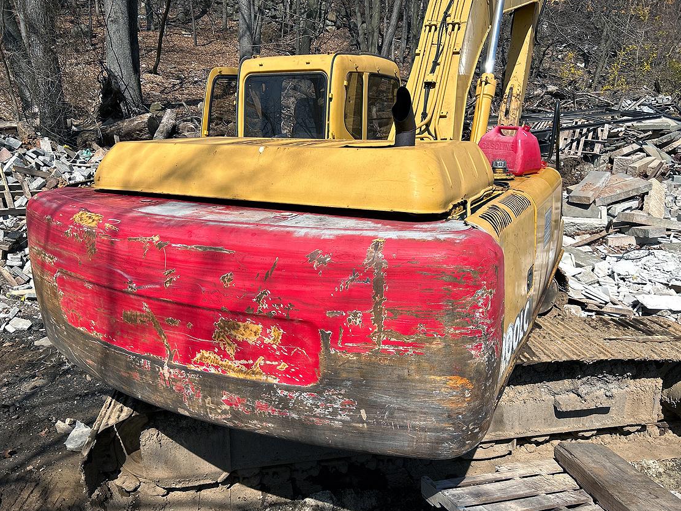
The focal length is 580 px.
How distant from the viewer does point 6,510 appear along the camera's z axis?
3.47 meters

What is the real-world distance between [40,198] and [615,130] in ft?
44.9

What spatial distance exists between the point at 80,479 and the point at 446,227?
3008 millimetres

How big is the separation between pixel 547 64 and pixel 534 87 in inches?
218

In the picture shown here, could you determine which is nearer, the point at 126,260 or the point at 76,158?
the point at 126,260

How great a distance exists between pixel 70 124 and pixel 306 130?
9362mm

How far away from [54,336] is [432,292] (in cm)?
200

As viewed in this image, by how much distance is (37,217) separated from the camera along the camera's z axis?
9.33ft

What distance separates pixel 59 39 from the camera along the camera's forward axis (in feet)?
38.2

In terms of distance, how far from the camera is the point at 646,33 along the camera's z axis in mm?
23444

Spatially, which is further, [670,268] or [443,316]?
[670,268]

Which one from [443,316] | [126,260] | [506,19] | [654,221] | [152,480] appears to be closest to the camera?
[443,316]

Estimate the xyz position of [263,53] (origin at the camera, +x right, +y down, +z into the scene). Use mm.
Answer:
(-2807, -7369, 21172)

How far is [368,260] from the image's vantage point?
2019mm

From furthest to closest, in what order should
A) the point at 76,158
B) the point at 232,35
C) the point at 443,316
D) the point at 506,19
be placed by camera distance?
the point at 232,35 → the point at 506,19 → the point at 76,158 → the point at 443,316

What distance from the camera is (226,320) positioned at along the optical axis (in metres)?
2.23

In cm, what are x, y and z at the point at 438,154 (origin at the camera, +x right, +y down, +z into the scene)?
(40, -42, 241)

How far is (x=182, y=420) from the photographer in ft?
11.2

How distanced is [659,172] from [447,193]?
11250 mm

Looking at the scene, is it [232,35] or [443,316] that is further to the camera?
[232,35]

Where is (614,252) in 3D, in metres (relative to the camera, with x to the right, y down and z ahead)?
(3.75, -0.05, 8.01)

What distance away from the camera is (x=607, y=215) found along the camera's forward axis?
9.15 m

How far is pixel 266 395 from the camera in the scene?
2.25 metres
